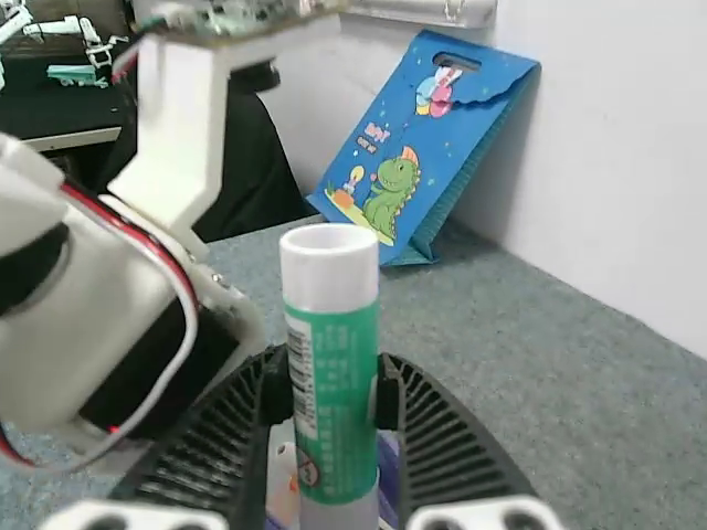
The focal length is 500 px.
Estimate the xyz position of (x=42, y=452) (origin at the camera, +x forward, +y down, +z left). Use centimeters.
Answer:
(35.3, 13.2, 22.8)

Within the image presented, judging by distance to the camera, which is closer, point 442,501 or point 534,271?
point 442,501

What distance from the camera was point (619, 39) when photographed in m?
0.441

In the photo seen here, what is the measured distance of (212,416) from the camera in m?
0.096

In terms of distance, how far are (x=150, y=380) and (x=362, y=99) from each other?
726 millimetres

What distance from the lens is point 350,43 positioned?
817mm

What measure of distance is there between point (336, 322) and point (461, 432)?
0.033 meters

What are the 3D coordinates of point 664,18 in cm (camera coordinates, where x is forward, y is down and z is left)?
(40.6, -20.2, -24.5)

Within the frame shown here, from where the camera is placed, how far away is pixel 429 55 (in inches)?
24.65

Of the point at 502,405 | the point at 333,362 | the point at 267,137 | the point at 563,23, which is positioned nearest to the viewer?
the point at 333,362

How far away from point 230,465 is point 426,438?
0.116ft

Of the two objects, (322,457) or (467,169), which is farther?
(467,169)

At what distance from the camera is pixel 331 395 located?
11.3cm

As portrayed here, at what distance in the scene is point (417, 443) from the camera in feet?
0.302

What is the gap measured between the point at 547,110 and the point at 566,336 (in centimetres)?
23.2

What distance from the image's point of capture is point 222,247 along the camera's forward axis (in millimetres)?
598

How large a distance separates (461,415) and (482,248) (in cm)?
51.3

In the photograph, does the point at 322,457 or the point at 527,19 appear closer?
the point at 322,457

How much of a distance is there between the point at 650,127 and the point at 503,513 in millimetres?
458

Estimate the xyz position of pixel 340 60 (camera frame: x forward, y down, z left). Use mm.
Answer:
(851, -351, 40)

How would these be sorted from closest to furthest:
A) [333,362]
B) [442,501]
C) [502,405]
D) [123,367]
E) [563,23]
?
[442,501] → [333,362] → [123,367] → [502,405] → [563,23]

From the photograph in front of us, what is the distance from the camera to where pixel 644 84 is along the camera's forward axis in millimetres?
432

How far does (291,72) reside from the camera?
1.021 metres
